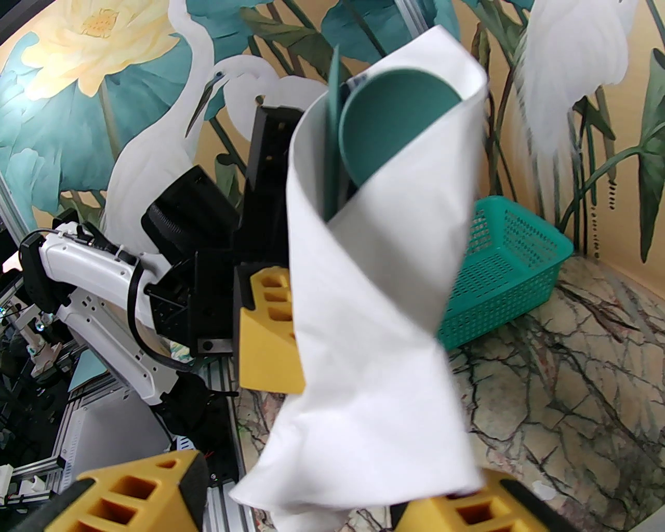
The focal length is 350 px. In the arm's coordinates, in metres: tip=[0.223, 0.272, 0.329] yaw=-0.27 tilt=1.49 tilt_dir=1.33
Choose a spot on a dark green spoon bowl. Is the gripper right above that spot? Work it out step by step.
Dark green spoon bowl: at (395, 119)
Spot straight below the gripper: below the image
Offset right in the image ≈ 0.052 m
Offset up in the image ≈ 0.050 m
Image right, in the arm's axes = (cos(yaw), sin(yaw)) = (cos(-0.27), sin(-0.27)) = (0.964, -0.267)
Image up, in the arm's axes = (-sin(yaw), cos(yaw)) = (0.267, 0.964)
Move = offset right × image right + offset up × image up = 0.052 × (0.964, -0.267) + 0.050 × (0.267, 0.964) = (0.063, 0.034) m
Target = tip + move = (0.223, 0.272) + (0.063, 0.034) = (0.286, 0.306) m
Distance to move = √(0.063² + 0.034²) = 0.072 m
Lined up (within 0.02 m)? 0.072 ≥ 0.02, so no
